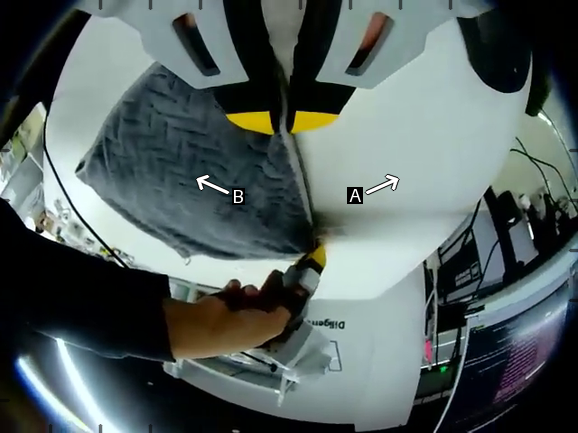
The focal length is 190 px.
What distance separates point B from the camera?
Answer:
Approximately 179 mm.
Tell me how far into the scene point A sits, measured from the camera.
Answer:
153 mm.
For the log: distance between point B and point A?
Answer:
Estimated: 194 mm.
